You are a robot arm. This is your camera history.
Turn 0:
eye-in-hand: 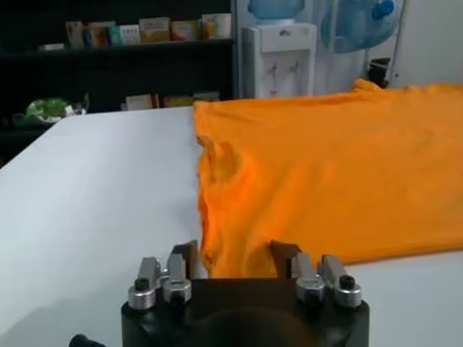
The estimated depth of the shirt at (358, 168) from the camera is 346 mm.
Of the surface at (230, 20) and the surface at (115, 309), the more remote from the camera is the surface at (230, 20).
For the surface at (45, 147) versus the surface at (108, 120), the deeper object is the surface at (108, 120).
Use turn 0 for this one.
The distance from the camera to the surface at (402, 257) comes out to 230 mm.
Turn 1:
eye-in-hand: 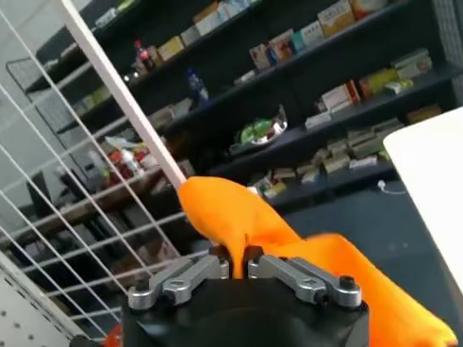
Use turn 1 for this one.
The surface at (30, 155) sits 2248 mm from the camera.
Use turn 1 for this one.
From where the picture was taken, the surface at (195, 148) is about 2130 mm away.
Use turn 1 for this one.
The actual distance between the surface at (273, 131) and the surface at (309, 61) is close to 434 mm.
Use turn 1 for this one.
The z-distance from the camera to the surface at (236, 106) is 1928 mm.
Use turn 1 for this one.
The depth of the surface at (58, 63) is 1788 mm.
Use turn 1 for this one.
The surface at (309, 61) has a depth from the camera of 1721 mm.
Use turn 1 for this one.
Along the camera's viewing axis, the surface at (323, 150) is 1929 mm out.
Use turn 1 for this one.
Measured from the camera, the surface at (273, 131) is 1686 mm away.
